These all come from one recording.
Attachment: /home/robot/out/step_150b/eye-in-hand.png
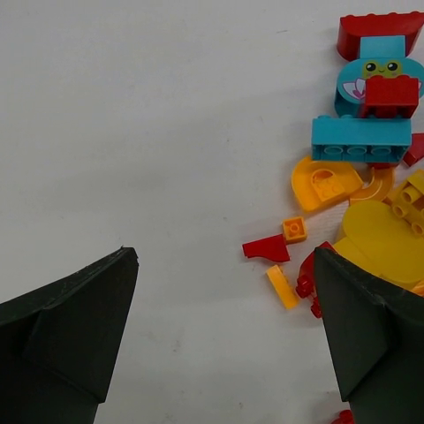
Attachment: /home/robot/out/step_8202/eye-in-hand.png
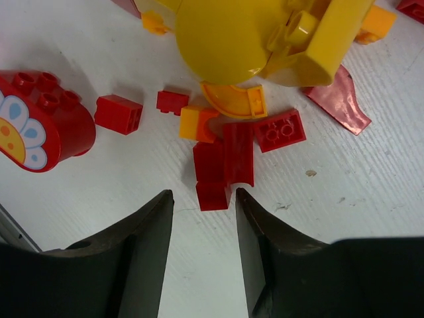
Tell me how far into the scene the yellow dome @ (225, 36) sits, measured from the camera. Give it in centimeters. approx. 9.9 cm
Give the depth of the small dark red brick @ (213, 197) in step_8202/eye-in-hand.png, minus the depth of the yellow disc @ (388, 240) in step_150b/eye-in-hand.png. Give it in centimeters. -6.8 cm
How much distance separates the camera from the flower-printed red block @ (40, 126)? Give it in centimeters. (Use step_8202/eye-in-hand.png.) approx. 13.4 cm
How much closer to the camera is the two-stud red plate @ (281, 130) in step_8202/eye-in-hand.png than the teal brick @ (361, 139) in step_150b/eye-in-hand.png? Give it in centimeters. 9.0 cm
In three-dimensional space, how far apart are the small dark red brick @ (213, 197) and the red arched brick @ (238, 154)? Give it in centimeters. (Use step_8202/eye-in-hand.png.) approx. 2.8 cm
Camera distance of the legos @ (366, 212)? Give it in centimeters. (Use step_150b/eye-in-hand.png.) approx. 22.7 cm
